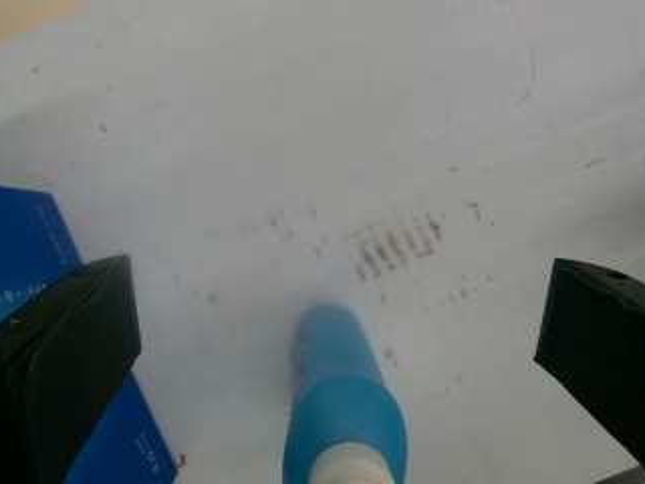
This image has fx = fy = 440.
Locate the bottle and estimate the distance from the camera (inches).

(343, 404), 7.2 inches

